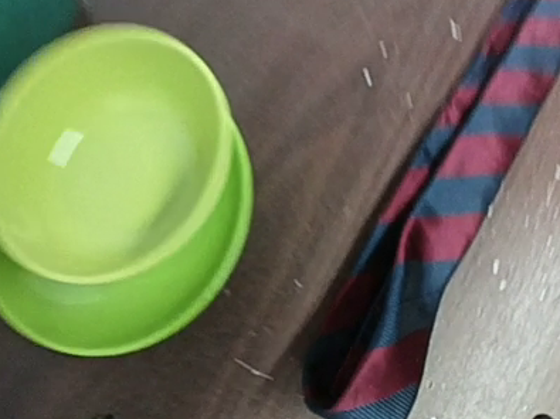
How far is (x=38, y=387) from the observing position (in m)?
0.212

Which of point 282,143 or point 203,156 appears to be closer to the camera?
point 203,156

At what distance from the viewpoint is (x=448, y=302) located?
0.717ft

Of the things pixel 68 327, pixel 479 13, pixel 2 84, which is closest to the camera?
pixel 68 327

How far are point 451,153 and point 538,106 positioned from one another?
2.78 inches

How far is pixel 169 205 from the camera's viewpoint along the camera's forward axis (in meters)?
0.221

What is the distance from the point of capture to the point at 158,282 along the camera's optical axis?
0.218m

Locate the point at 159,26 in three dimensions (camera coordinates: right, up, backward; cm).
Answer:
(-7.4, 10.9, -26.7)

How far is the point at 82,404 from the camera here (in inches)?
8.26

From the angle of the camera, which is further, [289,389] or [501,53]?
[501,53]

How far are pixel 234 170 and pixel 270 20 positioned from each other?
10.3 centimetres

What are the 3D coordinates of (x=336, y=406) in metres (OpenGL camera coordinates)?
(0.020, -0.074, -0.167)

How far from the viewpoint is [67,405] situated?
0.688 feet

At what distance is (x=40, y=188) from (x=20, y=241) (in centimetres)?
3.2

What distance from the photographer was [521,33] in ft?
0.824

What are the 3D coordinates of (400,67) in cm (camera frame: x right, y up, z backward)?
(6.7, 8.0, -25.4)

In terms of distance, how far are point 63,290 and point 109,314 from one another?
0.029m

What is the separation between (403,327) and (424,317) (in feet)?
0.052

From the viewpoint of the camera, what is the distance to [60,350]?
0.656 ft

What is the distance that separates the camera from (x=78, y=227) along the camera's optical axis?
21.4cm

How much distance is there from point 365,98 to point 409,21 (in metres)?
0.062

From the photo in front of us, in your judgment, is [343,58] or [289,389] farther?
[343,58]

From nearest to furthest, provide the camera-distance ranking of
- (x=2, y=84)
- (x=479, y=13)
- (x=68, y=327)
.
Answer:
1. (x=68, y=327)
2. (x=2, y=84)
3. (x=479, y=13)
